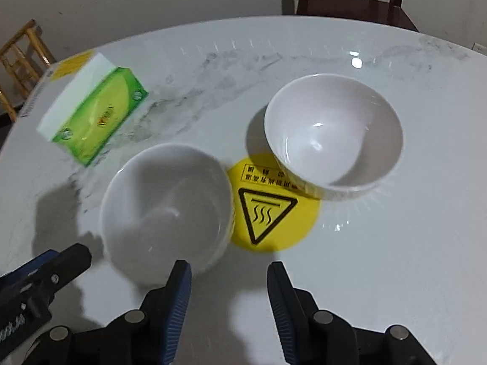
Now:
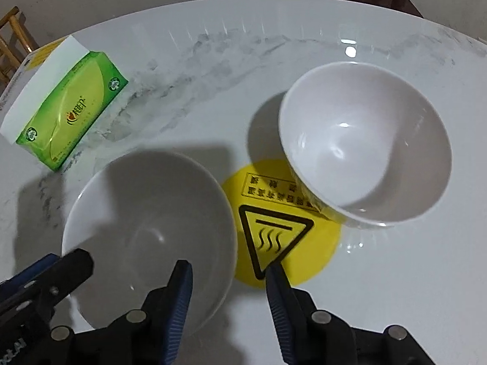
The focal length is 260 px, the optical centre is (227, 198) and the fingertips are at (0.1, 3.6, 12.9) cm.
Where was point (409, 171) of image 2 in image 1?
[374, 158]
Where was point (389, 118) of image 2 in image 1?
[359, 118]
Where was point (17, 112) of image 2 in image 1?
[54, 115]
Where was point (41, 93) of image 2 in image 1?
[76, 99]
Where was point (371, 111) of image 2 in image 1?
[343, 112]
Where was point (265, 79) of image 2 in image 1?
[263, 91]
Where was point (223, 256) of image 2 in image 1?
[225, 228]
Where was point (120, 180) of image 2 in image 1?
[142, 172]
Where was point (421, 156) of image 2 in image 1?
[383, 145]
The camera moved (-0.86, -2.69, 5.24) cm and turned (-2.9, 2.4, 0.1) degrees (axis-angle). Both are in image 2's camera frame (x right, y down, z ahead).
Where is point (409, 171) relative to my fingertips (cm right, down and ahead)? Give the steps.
Match in image 1: (374, 158)
Lens distortion: too large to triangulate
Depth ≈ 15.3 cm
Right of the camera ≈ 13.0 cm
Down from the camera ≈ -1.9 cm
Offset = (right, down, depth) − fingertips = (13.0, -1.9, 15.3) − (0.1, 3.6, 12.9) = (12.9, -5.5, 2.4) cm
Would the fingertips close on that exact spot? no
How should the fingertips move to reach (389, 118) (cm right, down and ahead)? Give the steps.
Match in image 1: (359, 118)
Lens distortion: too large to triangulate
Depth ≈ 16.2 cm
Right of the camera ≈ 12.2 cm
Down from the camera ≈ -6.0 cm
Offset = (right, down, depth) − fingertips = (12.2, -6.0, 16.2) − (0.1, 3.6, 12.9) = (12.1, -9.6, 3.3) cm
Would the fingertips close on that exact spot? no
